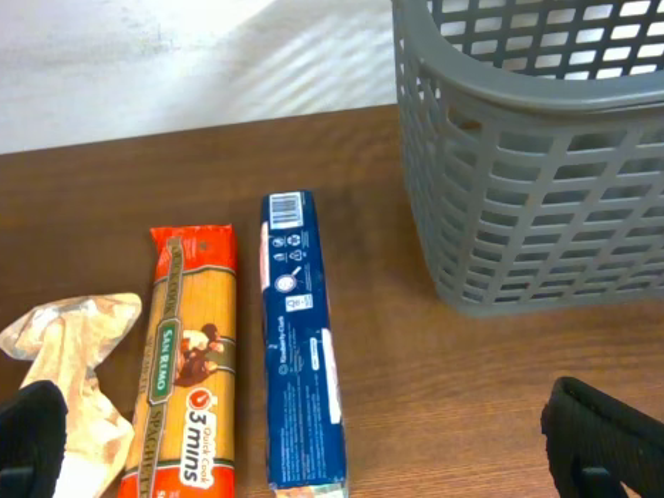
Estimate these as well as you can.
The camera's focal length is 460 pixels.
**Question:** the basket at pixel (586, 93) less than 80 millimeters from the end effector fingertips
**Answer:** no

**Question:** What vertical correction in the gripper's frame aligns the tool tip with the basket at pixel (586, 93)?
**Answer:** 43 millimeters up

